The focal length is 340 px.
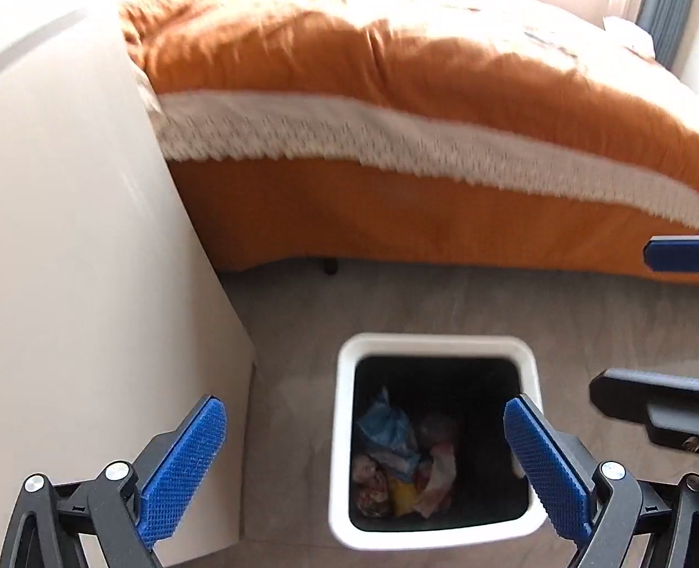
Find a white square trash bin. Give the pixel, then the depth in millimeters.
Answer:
[340, 436], 287 millimeters

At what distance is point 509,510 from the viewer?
0.280 m

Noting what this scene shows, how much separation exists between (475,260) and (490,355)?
1.007ft

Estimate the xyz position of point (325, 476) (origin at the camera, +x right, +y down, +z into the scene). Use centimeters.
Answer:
(-4.3, 32.4, 51.7)

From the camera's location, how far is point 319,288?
2.399 ft

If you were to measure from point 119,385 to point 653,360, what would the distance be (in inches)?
41.39

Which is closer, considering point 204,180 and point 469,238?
point 204,180

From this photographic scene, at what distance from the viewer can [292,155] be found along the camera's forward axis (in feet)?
1.358

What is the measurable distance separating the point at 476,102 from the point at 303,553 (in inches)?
27.89

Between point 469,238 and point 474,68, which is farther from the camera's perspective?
point 469,238

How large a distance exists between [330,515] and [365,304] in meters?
0.495

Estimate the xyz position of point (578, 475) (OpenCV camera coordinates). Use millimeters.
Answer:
(54, 44, 58)

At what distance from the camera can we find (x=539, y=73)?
33.3 cm

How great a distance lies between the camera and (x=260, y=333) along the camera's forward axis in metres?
0.668

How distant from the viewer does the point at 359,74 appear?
341mm

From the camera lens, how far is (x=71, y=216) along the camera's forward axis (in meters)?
0.148

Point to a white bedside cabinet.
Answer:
(54,268)

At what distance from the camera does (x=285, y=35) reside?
324 millimetres

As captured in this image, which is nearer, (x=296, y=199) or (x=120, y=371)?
(x=120, y=371)
